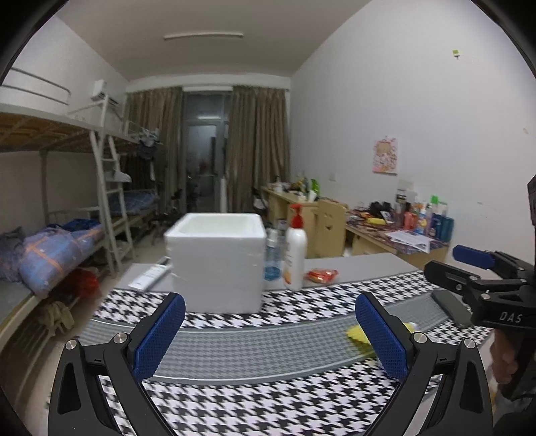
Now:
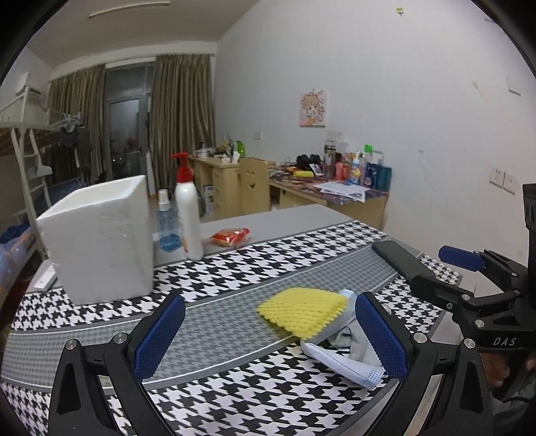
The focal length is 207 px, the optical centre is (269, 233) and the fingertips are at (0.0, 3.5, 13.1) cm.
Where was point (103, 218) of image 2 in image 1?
[240, 249]
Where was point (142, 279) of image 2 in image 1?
[255, 300]
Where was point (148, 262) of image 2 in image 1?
[260, 287]
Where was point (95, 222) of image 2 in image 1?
[229, 250]
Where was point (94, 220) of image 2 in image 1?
[230, 248]
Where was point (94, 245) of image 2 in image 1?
[223, 268]
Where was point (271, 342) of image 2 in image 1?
[356, 356]
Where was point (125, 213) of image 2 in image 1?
[260, 249]
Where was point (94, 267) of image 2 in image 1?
[215, 284]
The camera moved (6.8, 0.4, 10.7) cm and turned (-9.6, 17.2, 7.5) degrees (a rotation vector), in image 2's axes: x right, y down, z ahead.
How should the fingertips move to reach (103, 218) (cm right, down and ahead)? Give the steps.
In image 1: (240, 249)
Lens distortion: too large to triangulate
Estimated depth ≈ 20.2 cm
Right of the camera ≈ -21.4 cm
Down from the camera ≈ -1.9 cm
Offset = (right, down, depth) − fingertips = (-21.4, -1.9, 20.2) − (0.0, 3.5, 13.1) = (-21.4, -5.4, 7.1) cm
If I closed now, would that point be between the fingertips? no
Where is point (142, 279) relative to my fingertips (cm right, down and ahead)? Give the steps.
In image 1: (255, 300)
Lens distortion: too large to triangulate
Estimated depth ≈ 26.1 cm
Right of the camera ≈ -19.0 cm
Down from the camera ≈ 6.8 cm
Offset = (right, down, depth) − fingertips = (-19.0, 6.8, 26.1) − (0.0, 3.5, 13.1) = (-19.0, 3.3, 13.0) cm
If I closed now, would that point be between the fingertips? no
